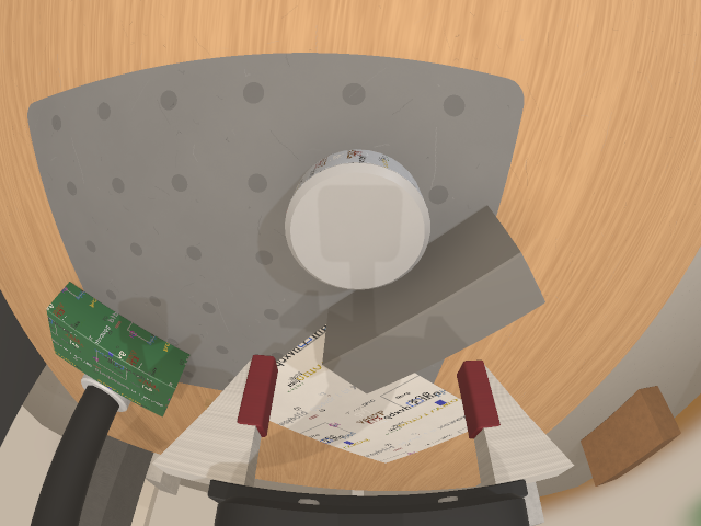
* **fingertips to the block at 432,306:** 3.0in
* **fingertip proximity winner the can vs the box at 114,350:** The can
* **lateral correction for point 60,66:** Left
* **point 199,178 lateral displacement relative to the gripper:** Left by 4.4in
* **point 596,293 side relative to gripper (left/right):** Right
